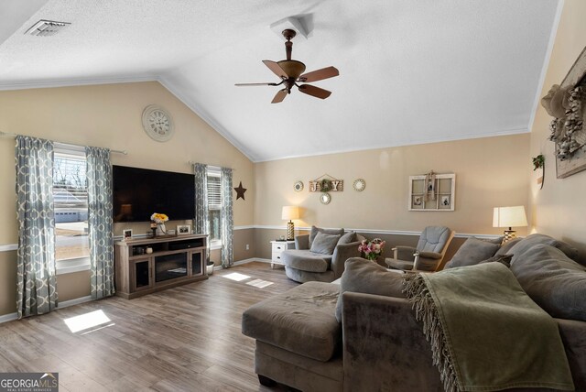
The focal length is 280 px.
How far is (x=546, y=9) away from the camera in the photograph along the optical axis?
105 inches

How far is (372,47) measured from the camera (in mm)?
3502

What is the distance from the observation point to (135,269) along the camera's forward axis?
13.6 ft

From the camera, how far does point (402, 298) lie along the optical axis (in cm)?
154

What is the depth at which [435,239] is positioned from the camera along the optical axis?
441 centimetres

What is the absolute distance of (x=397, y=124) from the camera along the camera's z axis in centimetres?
482

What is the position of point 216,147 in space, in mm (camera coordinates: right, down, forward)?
(-1685, -1080, 6094)

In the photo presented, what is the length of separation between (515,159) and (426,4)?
2.93 meters

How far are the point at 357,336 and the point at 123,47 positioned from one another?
3.76m

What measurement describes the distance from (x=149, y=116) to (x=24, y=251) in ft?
8.69

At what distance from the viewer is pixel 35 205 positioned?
3.46 m

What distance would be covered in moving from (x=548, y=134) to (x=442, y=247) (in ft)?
6.51

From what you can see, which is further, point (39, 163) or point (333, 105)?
point (333, 105)

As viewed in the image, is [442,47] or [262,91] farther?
[262,91]

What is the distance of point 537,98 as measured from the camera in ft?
11.9

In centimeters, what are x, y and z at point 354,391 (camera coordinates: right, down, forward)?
(37, 117, 166)

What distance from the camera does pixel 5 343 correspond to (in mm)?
2729

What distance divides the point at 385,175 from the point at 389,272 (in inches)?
155

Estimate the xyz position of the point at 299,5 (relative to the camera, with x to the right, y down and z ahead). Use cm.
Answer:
(7, -200, 291)

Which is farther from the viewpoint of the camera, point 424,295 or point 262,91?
point 262,91

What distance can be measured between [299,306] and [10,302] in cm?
369

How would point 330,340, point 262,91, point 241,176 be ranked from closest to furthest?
point 330,340
point 262,91
point 241,176

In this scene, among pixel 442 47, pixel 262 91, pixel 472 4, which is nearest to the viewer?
pixel 472 4
